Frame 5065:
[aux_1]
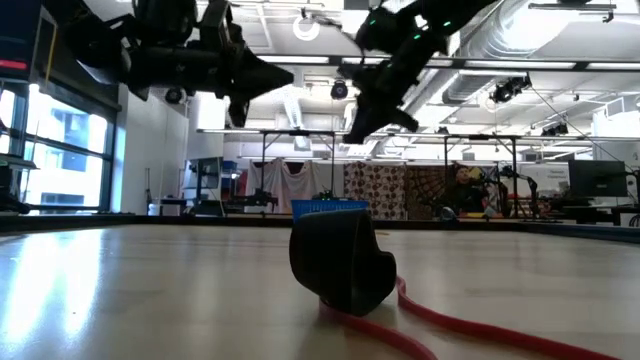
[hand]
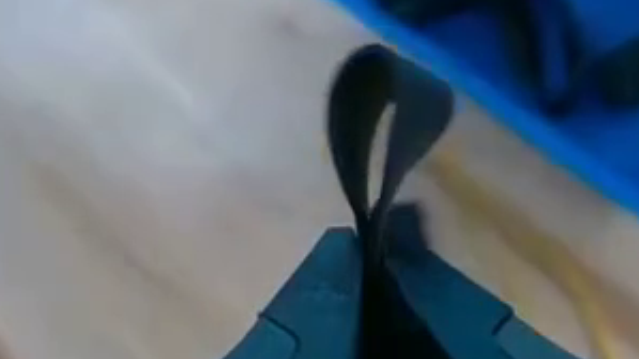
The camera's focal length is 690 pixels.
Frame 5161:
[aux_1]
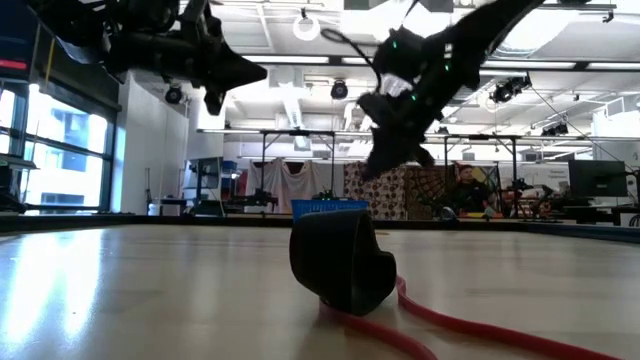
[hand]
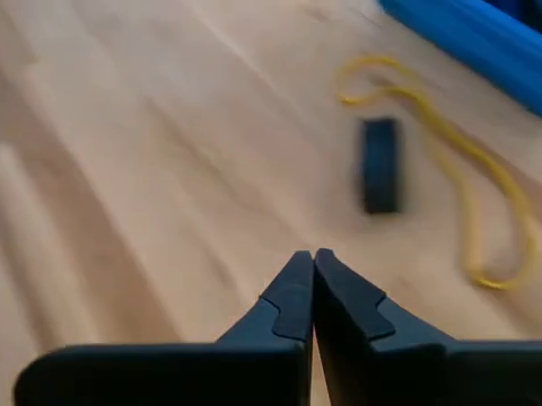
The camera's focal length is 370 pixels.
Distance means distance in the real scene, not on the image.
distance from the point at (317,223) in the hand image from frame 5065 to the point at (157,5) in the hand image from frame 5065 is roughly 0.130 m
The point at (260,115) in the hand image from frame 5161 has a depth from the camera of 0.230 m.
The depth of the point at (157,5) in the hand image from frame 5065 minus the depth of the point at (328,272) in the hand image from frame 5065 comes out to 0.233 m.
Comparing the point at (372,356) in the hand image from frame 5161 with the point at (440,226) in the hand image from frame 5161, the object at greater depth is the point at (440,226) in the hand image from frame 5161.
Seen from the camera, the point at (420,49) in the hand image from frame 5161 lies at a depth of 0.208 m.
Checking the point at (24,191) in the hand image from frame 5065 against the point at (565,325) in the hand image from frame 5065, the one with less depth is the point at (565,325) in the hand image from frame 5065.
